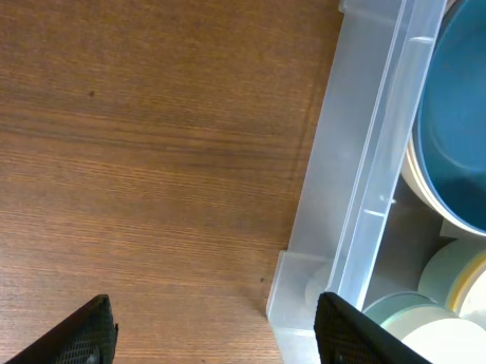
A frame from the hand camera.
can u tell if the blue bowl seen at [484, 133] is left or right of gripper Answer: right
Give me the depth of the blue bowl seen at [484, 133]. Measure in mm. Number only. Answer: 284
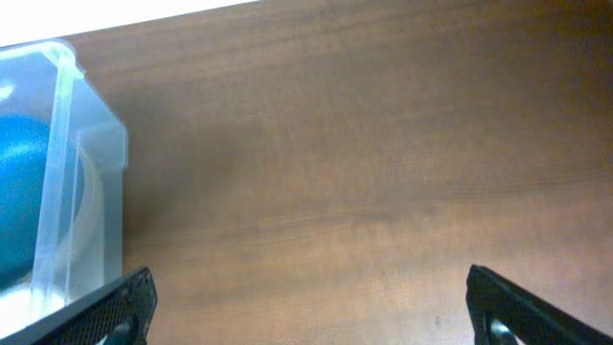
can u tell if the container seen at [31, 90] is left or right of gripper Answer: left
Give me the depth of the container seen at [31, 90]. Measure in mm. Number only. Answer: 358
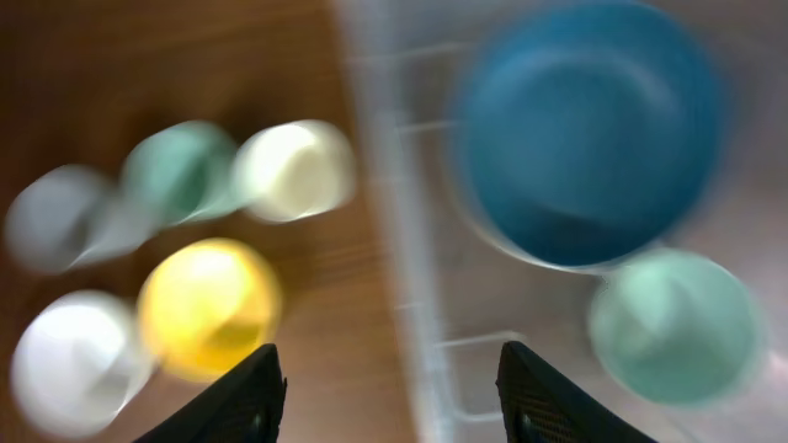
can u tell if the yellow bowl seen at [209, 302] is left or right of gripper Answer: left
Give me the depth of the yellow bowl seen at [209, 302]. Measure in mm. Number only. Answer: 396
